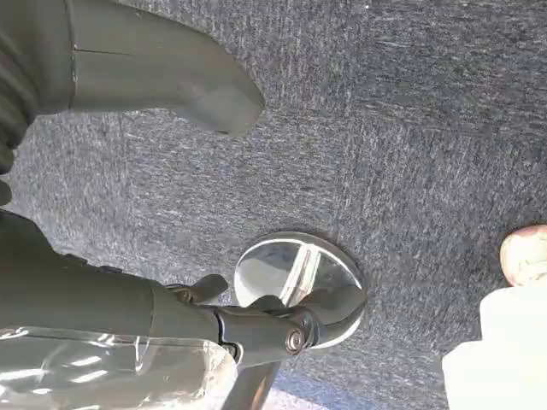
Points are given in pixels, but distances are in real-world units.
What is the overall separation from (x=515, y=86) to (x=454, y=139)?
0.389 feet

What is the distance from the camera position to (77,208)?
106.4 cm

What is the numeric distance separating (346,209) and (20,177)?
95.8cm

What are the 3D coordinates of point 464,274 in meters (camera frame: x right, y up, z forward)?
(0.393, -0.144, 0.765)

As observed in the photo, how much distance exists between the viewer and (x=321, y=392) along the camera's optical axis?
1.066m

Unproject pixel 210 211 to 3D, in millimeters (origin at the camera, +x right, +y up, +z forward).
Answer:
(-155, -16, 908)

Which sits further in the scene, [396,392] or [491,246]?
[396,392]

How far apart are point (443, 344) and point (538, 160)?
465 mm

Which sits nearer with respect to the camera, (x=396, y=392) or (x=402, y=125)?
(x=402, y=125)

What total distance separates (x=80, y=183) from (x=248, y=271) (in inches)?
20.99

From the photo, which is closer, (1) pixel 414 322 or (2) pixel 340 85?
(2) pixel 340 85

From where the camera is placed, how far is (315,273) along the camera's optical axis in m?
0.849

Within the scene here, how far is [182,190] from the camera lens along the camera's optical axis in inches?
35.63

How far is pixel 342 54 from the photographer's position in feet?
2.146

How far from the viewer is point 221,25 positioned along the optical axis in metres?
0.697

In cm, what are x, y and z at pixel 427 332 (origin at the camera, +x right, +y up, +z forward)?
(35.7, -29.7, 85.8)

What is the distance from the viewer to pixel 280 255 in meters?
0.859

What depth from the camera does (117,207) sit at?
100.5 cm

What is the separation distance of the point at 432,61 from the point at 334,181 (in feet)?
0.915

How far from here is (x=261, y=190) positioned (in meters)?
0.835

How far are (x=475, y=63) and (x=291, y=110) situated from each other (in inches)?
12.60
